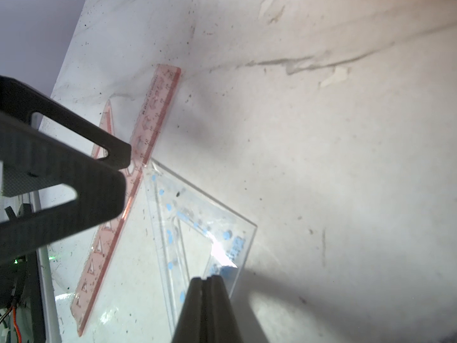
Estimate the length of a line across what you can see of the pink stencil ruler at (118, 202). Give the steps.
Real span ~ 20.9 cm
Edge pixels: (75, 320), (170, 66)
Span in the image = sqrt((170 - 75)**2 + (320 - 66)**2) = 271 px
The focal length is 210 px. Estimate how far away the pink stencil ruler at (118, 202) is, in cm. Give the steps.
Distance from the camera = focal length * real span / span in the image = 210 * 20.9 / 271 = 16.2 cm
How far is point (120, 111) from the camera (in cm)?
19.5
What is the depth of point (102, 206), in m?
0.074
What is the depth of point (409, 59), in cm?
7.1
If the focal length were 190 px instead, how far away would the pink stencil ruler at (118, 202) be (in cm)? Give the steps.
Distance from the camera = focal length * real span / span in the image = 190 * 20.9 / 271 = 14.7 cm
